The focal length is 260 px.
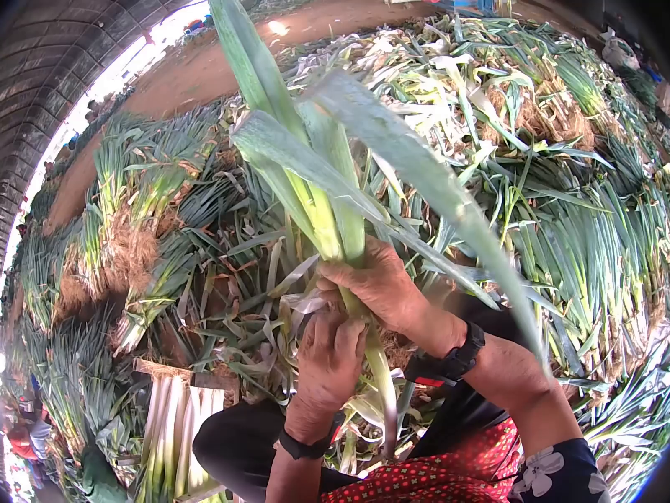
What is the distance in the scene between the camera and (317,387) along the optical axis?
25.7cm

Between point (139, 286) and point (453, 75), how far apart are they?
1677 millimetres

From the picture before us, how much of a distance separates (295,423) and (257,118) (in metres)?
0.36

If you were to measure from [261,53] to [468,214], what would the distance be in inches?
11.81

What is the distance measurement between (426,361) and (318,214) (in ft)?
0.74

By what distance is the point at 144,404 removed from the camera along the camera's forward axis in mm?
785

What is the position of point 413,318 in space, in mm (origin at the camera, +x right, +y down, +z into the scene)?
(80, 67, 246)

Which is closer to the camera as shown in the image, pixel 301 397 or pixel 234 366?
pixel 301 397

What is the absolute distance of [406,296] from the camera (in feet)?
0.81

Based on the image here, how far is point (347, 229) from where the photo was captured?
0.930 ft

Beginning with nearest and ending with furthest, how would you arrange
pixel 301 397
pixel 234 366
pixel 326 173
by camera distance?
pixel 326 173 < pixel 301 397 < pixel 234 366

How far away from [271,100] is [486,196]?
0.88m

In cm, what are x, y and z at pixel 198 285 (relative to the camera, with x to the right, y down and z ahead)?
(-60.8, 15.1, 102.3)

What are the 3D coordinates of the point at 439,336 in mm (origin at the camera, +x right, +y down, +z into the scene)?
(110, 87, 241)

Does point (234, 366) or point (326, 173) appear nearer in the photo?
point (326, 173)

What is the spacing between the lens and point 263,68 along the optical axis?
249mm

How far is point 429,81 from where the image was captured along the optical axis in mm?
824

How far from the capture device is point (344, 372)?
24.6 centimetres

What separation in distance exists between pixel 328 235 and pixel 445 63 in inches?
41.76

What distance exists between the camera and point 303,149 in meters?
0.23

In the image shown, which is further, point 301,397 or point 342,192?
point 301,397

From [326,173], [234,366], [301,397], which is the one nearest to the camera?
[326,173]

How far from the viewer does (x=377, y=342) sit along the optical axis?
1.039ft
